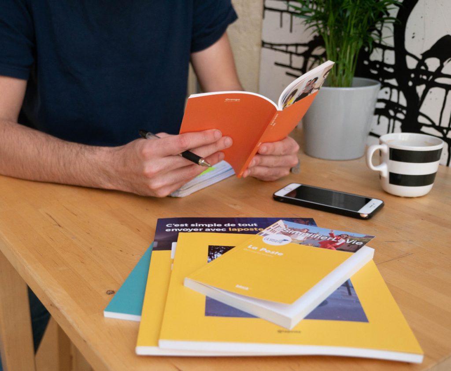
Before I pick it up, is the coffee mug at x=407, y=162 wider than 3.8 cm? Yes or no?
yes
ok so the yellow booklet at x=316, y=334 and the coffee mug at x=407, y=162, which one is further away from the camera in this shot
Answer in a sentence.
When the yellow booklet at x=316, y=334 and the coffee mug at x=407, y=162 are compared by camera distance, the farther is the coffee mug.
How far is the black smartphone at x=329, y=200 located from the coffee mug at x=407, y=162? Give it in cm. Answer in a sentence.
The actual distance between the black smartphone at x=329, y=200 and the coffee mug at x=407, y=162 is close to 11 cm.
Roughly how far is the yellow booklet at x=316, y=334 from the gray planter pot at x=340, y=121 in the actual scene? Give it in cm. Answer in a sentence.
The distance separating the yellow booklet at x=316, y=334 and the gray planter pot at x=340, y=121 is roughly 48 cm.
